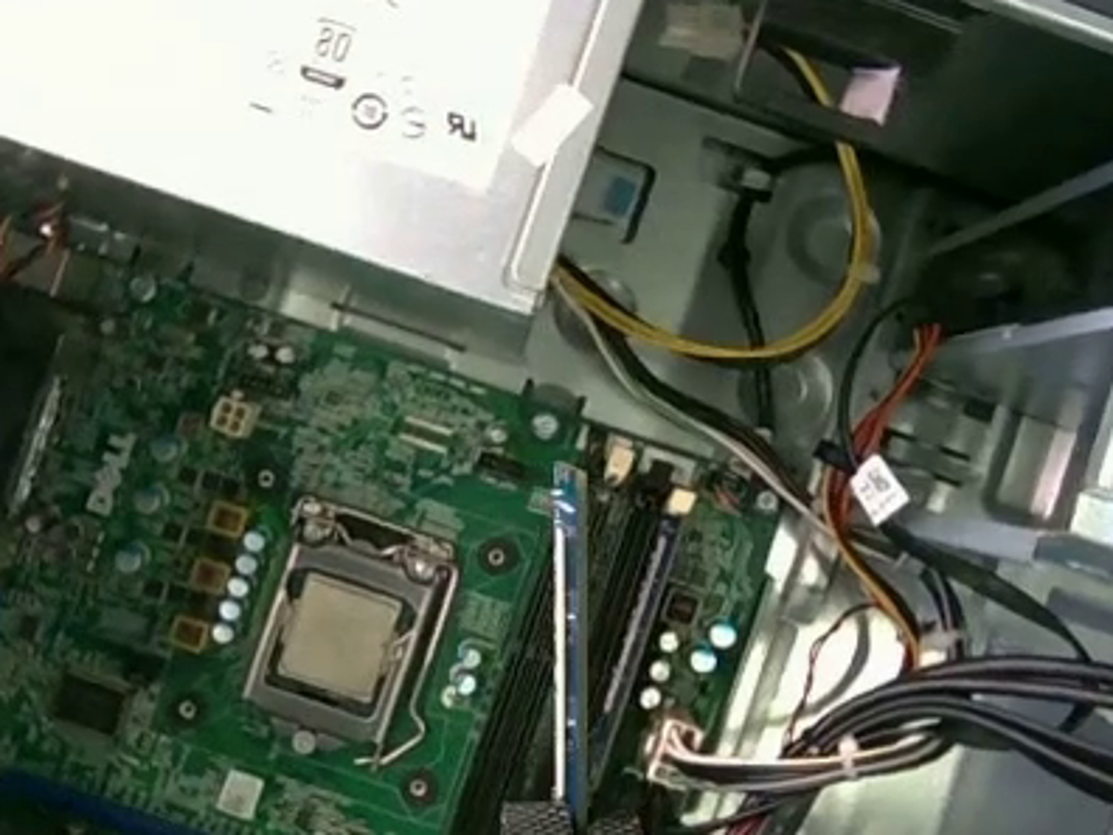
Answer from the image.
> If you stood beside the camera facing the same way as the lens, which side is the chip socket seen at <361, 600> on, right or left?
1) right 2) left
2) left
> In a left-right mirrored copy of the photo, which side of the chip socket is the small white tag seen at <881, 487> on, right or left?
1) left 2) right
1) left
